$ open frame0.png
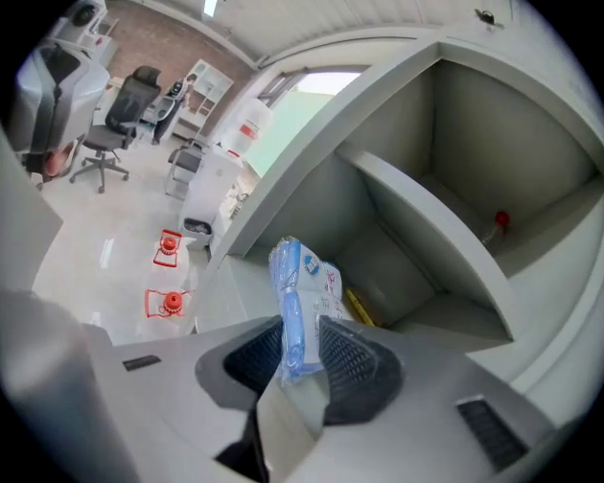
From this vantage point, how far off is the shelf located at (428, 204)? 10.4 cm
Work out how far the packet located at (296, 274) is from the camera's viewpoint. 12.5 cm
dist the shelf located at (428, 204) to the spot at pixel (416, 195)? 1.3 cm
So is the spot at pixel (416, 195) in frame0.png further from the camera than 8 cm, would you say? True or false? true
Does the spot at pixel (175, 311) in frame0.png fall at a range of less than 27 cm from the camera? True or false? false
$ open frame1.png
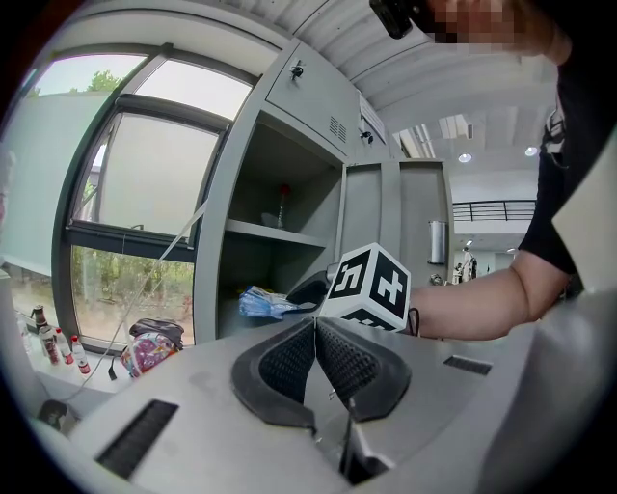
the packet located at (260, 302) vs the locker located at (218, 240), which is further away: the packet
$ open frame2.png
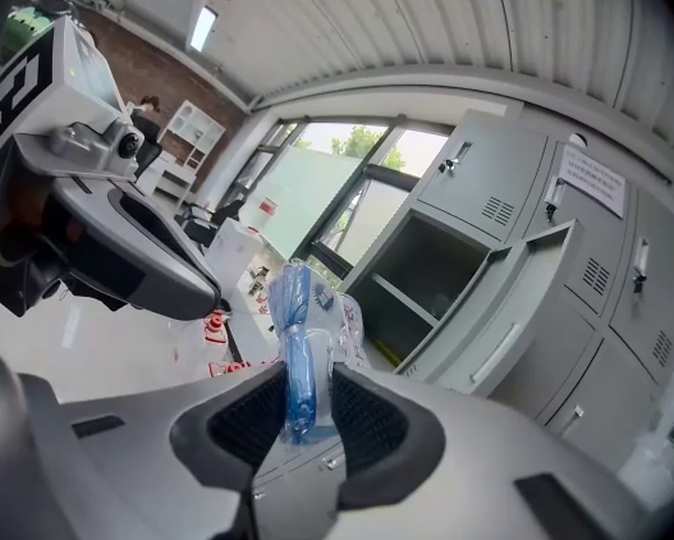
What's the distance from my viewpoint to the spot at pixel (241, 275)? 153.3 cm
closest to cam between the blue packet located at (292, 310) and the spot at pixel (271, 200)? the blue packet located at (292, 310)
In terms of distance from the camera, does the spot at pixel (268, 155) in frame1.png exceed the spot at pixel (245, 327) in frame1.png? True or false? true
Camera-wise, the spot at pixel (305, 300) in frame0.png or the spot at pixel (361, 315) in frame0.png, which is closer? the spot at pixel (305, 300) in frame0.png
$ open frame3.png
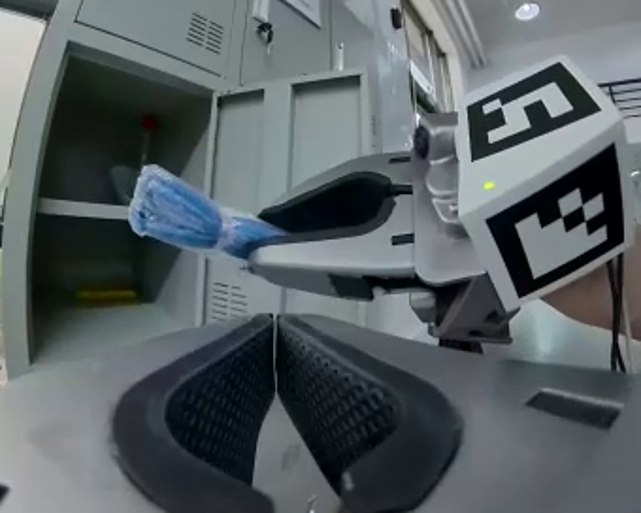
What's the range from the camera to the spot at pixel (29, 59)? 48.8 cm
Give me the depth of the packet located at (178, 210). 14.2 cm
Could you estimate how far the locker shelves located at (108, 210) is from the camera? 33.9 cm
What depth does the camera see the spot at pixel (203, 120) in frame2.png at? 272.5 cm
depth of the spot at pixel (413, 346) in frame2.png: 77.3 cm
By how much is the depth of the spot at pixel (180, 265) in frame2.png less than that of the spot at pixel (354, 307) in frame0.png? 25.6 cm
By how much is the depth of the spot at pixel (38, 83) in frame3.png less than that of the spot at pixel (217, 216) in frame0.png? 105.6 cm
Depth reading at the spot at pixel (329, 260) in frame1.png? 38.5 cm
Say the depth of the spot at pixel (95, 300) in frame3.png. 51.8 cm
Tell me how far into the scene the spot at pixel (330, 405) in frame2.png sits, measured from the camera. 9.8 cm
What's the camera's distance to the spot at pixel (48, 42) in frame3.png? 18.0 cm
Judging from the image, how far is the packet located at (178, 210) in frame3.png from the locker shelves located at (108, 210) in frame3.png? 30.2 cm
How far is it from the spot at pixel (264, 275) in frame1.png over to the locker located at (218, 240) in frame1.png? 48.0 cm
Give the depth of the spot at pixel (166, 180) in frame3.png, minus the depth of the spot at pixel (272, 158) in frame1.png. -23.3 cm
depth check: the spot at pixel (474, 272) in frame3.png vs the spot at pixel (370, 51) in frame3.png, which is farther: the spot at pixel (370, 51) in frame3.png
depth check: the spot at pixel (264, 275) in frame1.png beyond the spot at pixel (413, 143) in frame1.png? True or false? false
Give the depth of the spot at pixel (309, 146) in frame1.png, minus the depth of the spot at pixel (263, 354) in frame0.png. 22.7 cm
